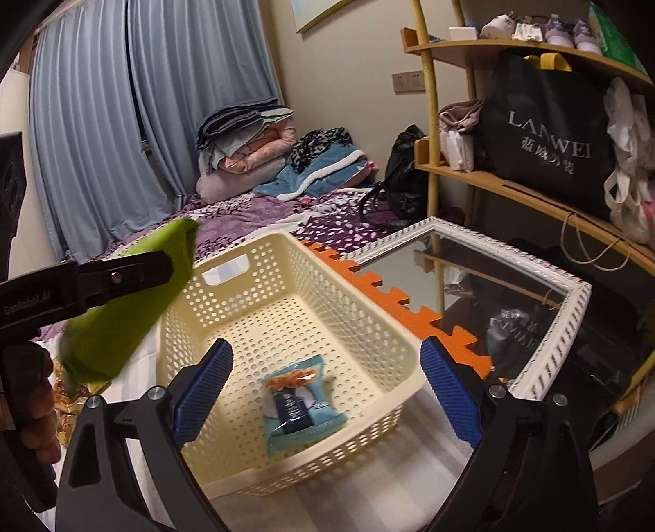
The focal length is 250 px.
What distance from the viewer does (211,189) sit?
1272 millimetres

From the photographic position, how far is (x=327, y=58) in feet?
3.243

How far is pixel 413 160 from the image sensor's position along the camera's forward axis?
692mm

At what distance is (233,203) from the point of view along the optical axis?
49.71 inches

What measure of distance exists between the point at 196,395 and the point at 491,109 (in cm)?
63.2

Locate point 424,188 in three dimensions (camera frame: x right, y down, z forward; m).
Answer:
(0.299, -0.251, 0.705)

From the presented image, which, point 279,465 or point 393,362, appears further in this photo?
point 393,362

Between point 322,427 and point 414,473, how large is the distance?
0.093 meters

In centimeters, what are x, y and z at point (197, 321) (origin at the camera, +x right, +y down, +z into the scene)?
(-19.0, 7.6, 33.0)

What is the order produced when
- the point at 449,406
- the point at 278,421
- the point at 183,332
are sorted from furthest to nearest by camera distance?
the point at 183,332 > the point at 278,421 > the point at 449,406

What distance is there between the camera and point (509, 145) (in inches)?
14.10

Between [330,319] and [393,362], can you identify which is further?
[330,319]

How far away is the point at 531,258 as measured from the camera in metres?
0.346

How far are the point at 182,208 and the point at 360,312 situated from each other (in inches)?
60.09

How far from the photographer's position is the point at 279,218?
96.0cm

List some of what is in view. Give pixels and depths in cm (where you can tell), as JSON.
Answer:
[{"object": "white-framed mirror", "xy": [512, 287]}, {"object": "small blue snack packet", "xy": [299, 404], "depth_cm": 19.2}, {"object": "cream perforated basket", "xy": [341, 300], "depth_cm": 23.6}, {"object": "orange foam mat", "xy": [393, 302], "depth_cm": 34.1}, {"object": "wooden shelf", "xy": [532, 192], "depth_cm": 35.4}]

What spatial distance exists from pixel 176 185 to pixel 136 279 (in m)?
1.583

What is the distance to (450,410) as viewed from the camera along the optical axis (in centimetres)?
7.6
